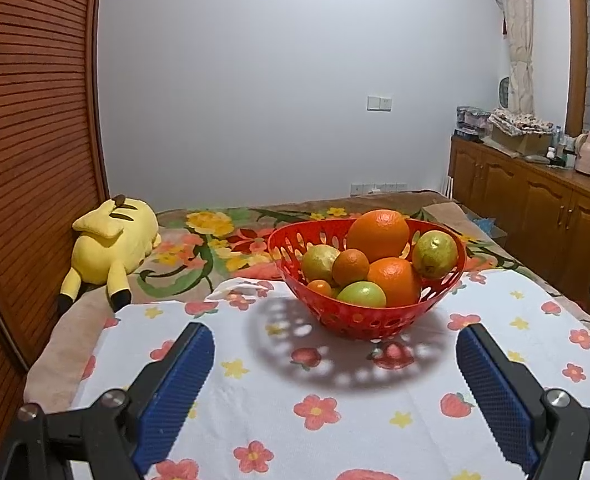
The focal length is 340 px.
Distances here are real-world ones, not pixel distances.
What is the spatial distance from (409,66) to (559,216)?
1368mm

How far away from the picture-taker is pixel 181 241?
1217mm

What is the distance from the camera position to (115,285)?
81.3cm

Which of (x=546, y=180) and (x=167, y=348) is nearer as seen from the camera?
(x=167, y=348)

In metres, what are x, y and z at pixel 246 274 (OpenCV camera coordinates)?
(-0.153, 0.108, 1.054)

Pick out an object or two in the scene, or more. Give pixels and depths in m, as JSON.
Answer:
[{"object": "basket", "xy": [371, 324], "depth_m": 0.343}, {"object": "cloth", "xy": [340, 420], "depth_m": 0.291}]

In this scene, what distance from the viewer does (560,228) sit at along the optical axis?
1283mm

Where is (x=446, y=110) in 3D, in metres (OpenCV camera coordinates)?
(1.066, -0.930, 2.143)

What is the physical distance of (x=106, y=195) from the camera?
1.167 metres

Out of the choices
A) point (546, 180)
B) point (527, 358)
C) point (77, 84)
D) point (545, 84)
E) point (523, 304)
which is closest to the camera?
point (527, 358)

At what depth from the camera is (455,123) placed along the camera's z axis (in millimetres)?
2186

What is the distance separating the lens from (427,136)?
2216 millimetres

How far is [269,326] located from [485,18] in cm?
263.9

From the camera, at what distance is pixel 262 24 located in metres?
1.774

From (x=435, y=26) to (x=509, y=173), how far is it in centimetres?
114.8

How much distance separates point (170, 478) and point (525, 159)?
6.516ft

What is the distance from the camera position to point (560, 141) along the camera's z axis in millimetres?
1500

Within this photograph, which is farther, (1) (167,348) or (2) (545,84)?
(2) (545,84)
